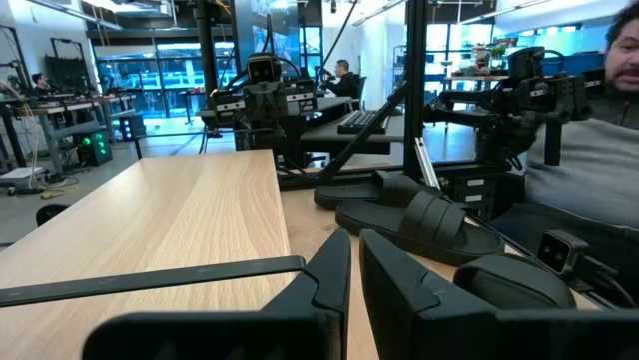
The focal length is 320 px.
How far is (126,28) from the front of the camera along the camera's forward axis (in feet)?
15.59

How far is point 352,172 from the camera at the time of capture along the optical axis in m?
0.82

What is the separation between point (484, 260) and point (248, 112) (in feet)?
1.40

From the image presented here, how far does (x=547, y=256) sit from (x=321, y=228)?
33.9 centimetres

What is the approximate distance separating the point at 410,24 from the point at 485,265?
22.85 inches

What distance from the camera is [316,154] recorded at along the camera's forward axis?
1.14 m

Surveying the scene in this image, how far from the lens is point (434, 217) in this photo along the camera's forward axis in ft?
1.55

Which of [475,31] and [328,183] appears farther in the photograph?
[475,31]

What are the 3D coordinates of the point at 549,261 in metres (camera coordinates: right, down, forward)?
(0.297, 0.102, 0.418)

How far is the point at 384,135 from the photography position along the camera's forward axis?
994mm

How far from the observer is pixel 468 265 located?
0.33 metres

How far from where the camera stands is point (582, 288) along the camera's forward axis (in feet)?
1.28

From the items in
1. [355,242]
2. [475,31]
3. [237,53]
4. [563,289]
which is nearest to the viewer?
[563,289]

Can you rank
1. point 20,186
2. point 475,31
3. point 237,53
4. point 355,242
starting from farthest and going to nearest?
point 475,31 > point 20,186 > point 237,53 > point 355,242

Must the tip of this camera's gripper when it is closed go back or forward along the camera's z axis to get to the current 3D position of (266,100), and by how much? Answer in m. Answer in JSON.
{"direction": "forward", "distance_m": 0.435}

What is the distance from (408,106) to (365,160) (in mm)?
292

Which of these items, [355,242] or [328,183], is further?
[328,183]

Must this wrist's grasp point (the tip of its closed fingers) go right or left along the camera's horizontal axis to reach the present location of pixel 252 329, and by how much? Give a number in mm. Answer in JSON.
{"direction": "left", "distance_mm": 18}

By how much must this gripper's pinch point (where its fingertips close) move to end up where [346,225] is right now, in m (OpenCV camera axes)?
(0.033, 0.054, 0.456)

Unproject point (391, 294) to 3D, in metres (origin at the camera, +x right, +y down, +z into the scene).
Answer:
(0.016, 0.025, 0.072)

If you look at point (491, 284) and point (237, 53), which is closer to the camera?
point (491, 284)

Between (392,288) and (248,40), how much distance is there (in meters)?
1.20

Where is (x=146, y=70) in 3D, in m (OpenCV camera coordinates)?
(-2.696, -1.727, 4.917)

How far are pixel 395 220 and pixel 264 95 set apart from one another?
1.005 feet

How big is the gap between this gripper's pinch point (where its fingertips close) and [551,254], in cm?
42.7

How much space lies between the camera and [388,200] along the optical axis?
25.03 inches

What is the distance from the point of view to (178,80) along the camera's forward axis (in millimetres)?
4992
